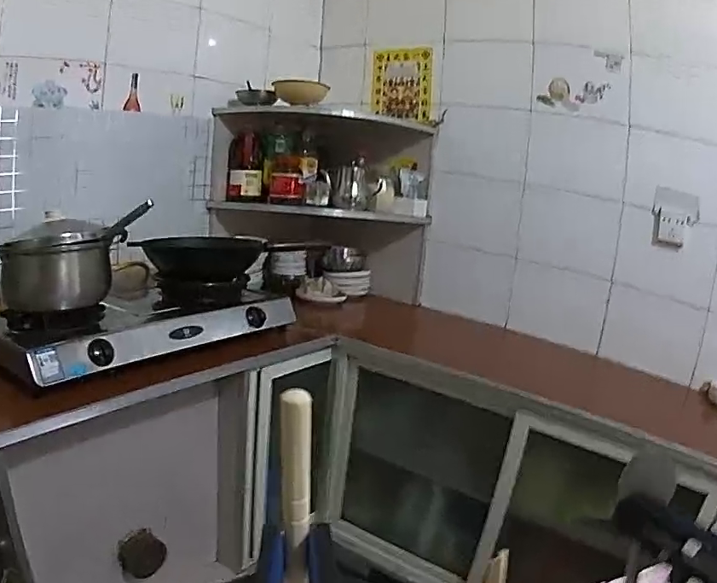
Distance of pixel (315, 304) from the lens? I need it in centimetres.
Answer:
170 cm or so.
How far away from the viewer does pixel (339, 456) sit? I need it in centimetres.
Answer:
Roughly 142 cm.
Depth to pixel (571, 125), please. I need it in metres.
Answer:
Pixel (571, 125) sits about 1.51 m away.
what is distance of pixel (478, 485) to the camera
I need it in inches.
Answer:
It's roughly 48 in from the lens.
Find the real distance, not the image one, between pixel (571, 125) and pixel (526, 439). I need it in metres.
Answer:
It comes to 0.99 m.
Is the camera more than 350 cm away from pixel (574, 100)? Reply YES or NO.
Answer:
NO
